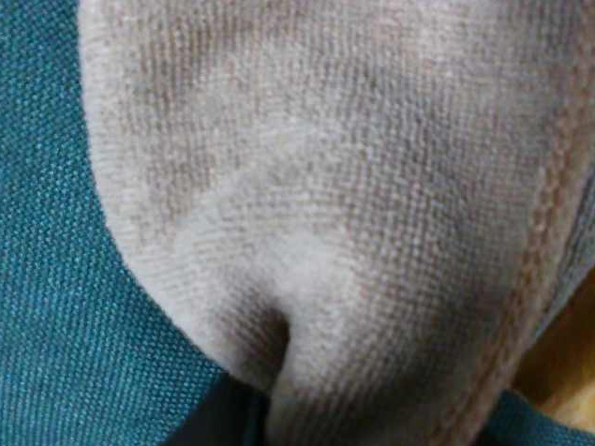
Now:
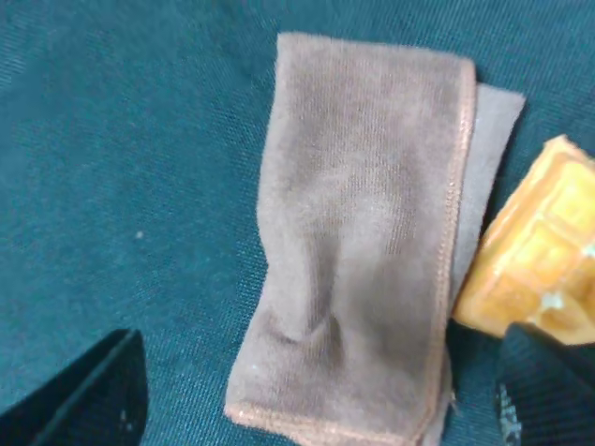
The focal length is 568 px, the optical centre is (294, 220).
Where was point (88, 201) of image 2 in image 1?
out of view
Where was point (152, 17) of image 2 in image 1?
out of view
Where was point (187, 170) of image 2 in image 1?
out of view
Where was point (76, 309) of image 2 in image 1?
out of view
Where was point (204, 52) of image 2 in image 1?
out of view
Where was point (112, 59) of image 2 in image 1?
out of view
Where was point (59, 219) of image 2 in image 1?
out of view
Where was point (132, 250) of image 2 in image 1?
out of view
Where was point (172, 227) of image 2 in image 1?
out of view
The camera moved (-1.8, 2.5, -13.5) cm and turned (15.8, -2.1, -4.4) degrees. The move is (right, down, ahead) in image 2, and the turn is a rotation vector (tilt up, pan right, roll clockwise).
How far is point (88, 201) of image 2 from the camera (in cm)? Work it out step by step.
Same point in image 1: out of view, so can't triangulate
Depth ~ 23.1 cm
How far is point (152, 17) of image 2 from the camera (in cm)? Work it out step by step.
Same point in image 1: out of view, so can't triangulate
Depth ~ 22.9 cm
